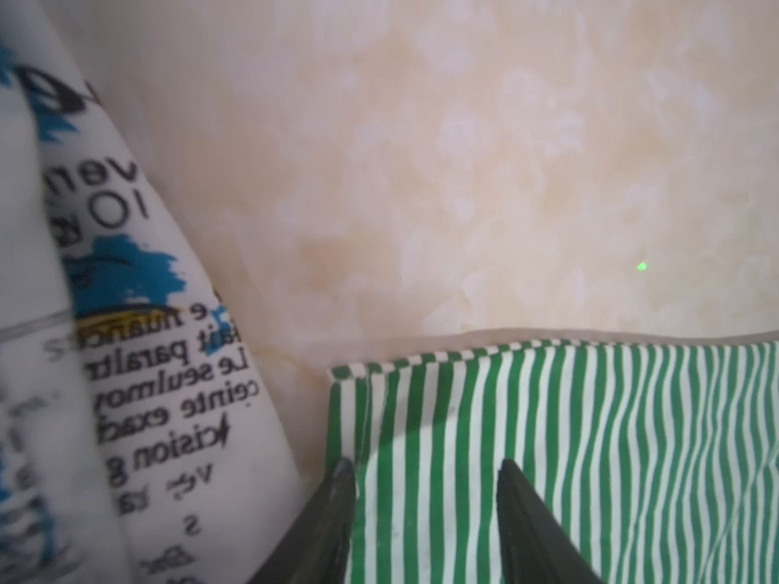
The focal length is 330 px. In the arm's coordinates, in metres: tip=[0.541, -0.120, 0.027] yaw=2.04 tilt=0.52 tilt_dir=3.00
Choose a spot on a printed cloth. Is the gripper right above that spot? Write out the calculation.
Printed cloth: pixel (170, 404)
Spot straight below the gripper: (408, 452)
Offset right in the picture ≈ -0.061 m
Offset up in the picture ≈ 0.029 m
Picture right, in the arm's axes = (cos(yaw), sin(yaw)) = (cos(2.04), sin(2.04)) = (-0.452, 0.892)
Picture up, in the arm's axes = (-sin(yaw), cos(yaw)) = (-0.892, -0.452)
Move = offset right × picture right + offset up × picture up = -0.061 × (-0.452, 0.892) + 0.029 × (-0.892, -0.452) = (0.002, -0.068) m
Target = tip + move = (0.541, -0.120) + (0.002, -0.068) = (0.543, -0.188) m
Length of the move = √(0.002² + (-0.068)²) = 0.068 m
Lined up (within 0.02 m)? 0.068 ≥ 0.02, so no
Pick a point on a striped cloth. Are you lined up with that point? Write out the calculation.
Striped cloth: pixel (626, 454)
Spot straight below the gripper: (408, 452)
Offset right in the picture ≈ 0.098 m
Offset up in the picture ≈ -0.018 m
Picture right, in the arm's axes = (cos(yaw), sin(yaw)) = (cos(2.04), sin(2.04)) = (-0.452, 0.892)
Picture up, in the arm's axes = (-sin(yaw), cos(yaw)) = (-0.892, -0.452)
Move = offset right × picture right + offset up × picture up = 0.098 × (-0.452, 0.892) + (-0.018) × (-0.892, -0.452) = (-0.028, 0.096) m
Target = tip + move = (0.541, -0.120) + (-0.028, 0.096) = (0.513, -0.024) m
Length of the move = √((-0.028)² + 0.096²) = 0.100 m
Lined up (within 0.02 m)? 0.100 ≥ 0.02, so no
